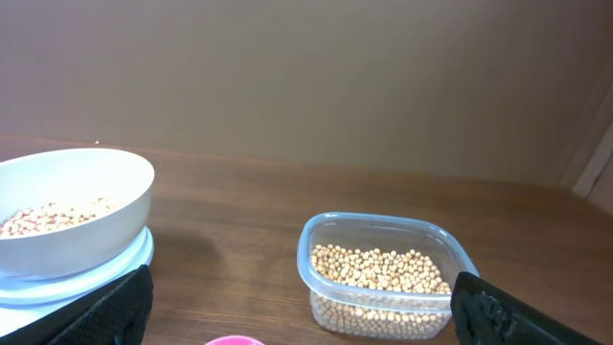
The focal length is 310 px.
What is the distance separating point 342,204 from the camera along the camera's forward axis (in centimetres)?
50.5

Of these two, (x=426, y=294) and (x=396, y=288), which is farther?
(x=396, y=288)

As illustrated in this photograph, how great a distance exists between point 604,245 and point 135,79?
82.8 cm

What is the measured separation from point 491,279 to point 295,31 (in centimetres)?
47.2

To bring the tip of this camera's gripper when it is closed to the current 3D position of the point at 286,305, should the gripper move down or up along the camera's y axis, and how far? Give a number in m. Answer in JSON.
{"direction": "down", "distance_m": 0.101}

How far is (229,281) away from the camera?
1.111 feet

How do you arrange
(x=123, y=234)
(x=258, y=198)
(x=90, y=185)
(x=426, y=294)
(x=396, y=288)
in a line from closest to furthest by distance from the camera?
1. (x=426, y=294)
2. (x=123, y=234)
3. (x=396, y=288)
4. (x=90, y=185)
5. (x=258, y=198)

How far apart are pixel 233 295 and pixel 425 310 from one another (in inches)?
7.38

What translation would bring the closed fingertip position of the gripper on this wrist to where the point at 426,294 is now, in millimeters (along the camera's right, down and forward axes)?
(99, 63, 151)

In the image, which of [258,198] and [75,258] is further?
[258,198]

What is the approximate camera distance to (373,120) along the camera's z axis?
0.597 m

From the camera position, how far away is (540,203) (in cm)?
57.3

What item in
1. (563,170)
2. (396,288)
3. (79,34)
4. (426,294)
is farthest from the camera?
(563,170)

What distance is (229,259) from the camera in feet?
1.211

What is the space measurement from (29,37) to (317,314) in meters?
0.679

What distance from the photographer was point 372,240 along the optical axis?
0.346 meters

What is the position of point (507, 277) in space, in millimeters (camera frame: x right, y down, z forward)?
(255, 132, 384)

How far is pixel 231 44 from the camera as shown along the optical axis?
1.784 feet

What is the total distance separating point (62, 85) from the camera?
58.6 cm

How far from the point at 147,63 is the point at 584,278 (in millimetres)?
746

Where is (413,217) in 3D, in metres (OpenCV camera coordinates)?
(0.174, 0.071, 0.492)

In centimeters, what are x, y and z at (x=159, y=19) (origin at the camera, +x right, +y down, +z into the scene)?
(-24.7, -26.2, 52.9)

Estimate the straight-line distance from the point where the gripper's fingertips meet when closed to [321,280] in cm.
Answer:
16.6

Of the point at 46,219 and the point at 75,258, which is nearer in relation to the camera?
the point at 75,258

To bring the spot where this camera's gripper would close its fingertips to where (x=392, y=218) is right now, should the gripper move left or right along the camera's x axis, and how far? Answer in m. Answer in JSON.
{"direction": "right", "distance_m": 0.098}

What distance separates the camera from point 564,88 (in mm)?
561

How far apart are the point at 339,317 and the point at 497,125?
51.8cm
